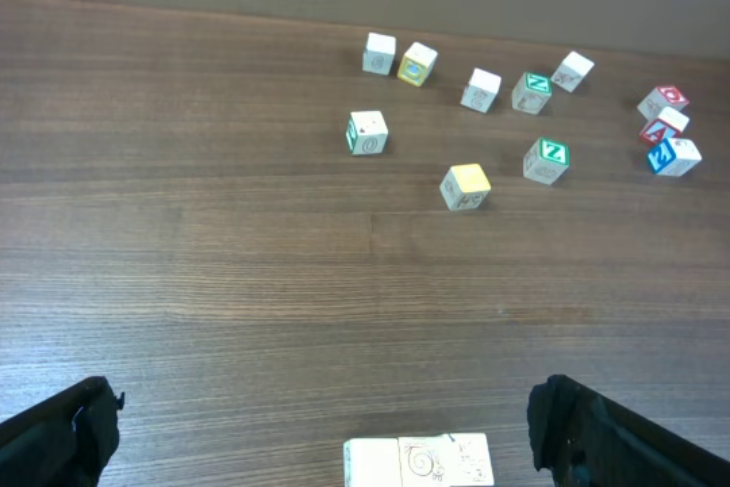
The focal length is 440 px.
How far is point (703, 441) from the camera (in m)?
0.334
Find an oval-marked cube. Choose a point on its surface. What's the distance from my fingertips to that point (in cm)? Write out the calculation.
Where the fingertips would meet: at (325, 400), depth ≈ 9.5 cm
Oval-marked cube: at (546, 160), depth ≈ 42.3 cm
Forward = object depth − fingertip depth = 42.3 − 9.5 = 32.8 cm
Right of the fingertips ≈ 21.1 cm
Down from the fingertips ≈ -11.6 cm
Total distance = √(forward² + right² + down²) = √(32.8² + 21.1² + (-11.6)²) = 40.7 cm
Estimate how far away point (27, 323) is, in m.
0.306
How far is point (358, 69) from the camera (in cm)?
49.5
